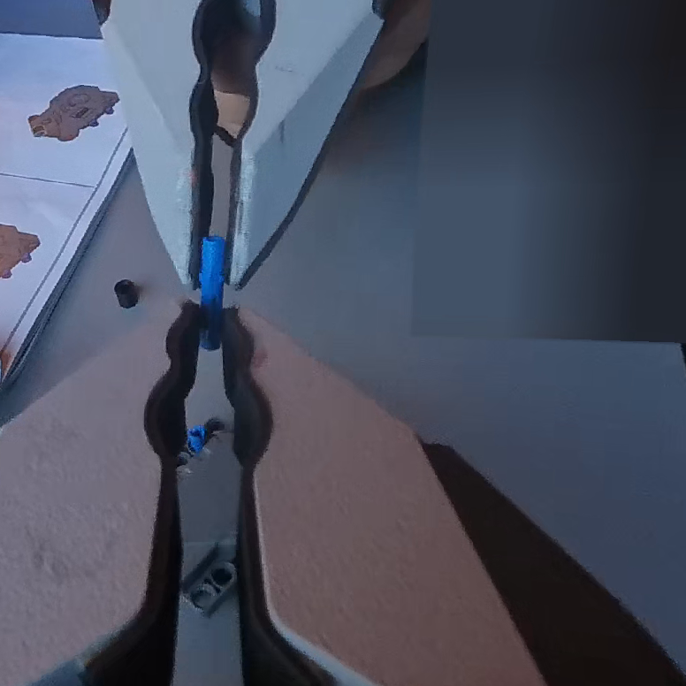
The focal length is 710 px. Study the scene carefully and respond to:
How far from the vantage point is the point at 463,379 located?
0.25 metres

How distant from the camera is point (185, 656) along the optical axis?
7.39 inches

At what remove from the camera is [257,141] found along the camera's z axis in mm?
145

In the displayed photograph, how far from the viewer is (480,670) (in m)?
0.07
